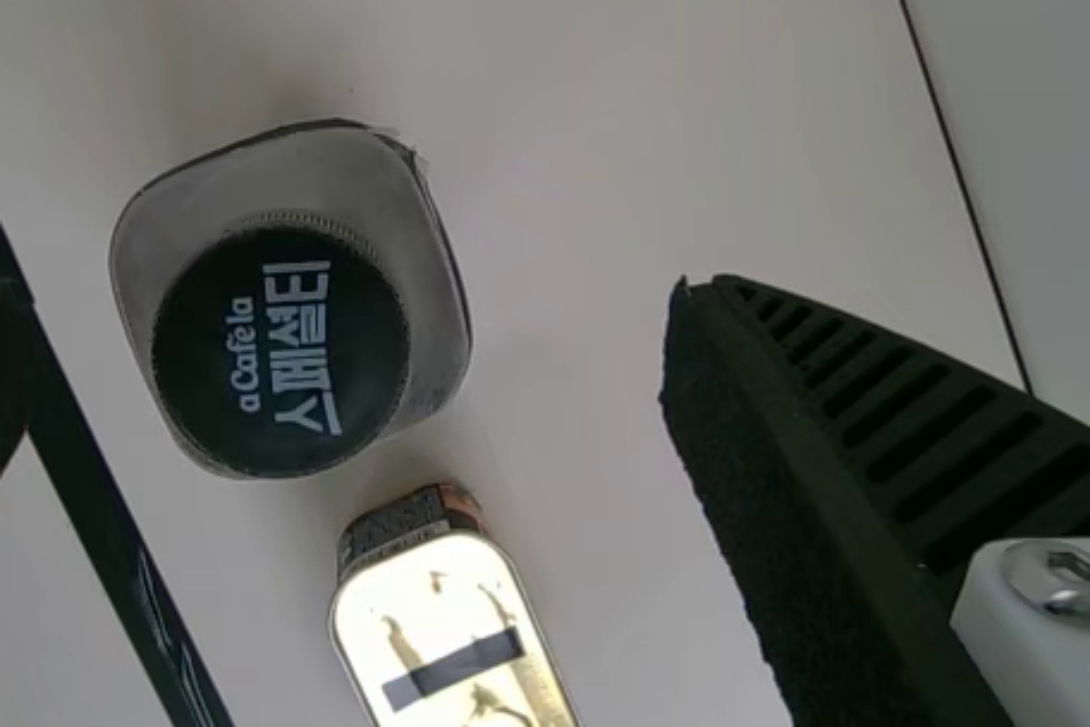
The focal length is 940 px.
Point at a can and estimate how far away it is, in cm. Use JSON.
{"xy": [436, 630], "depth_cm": 27.1}
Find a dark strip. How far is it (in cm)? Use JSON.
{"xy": [493, 651], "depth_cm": 27.3}
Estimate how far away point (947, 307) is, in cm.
32.5
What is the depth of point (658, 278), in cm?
31.5
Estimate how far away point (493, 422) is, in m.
0.314
